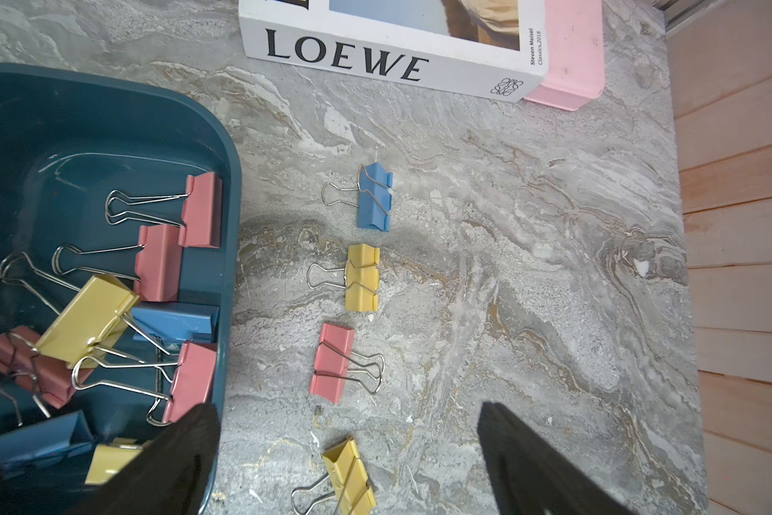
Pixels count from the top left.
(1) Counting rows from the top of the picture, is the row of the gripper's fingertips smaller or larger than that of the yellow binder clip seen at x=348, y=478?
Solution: The row number is smaller for the gripper's fingertips.
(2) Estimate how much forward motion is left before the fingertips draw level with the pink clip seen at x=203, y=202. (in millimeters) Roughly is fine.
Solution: 141 mm ahead.
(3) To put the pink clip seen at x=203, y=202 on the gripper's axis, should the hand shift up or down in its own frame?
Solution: Move up.
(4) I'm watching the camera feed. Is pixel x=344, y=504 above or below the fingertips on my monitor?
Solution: In the picture, pixel x=344, y=504 is below the fingertips.
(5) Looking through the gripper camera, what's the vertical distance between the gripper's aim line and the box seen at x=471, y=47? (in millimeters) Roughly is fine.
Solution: Go 127 mm up.
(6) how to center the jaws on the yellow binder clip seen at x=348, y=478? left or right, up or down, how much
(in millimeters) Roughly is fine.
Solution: Move 3 mm left and 147 mm down.
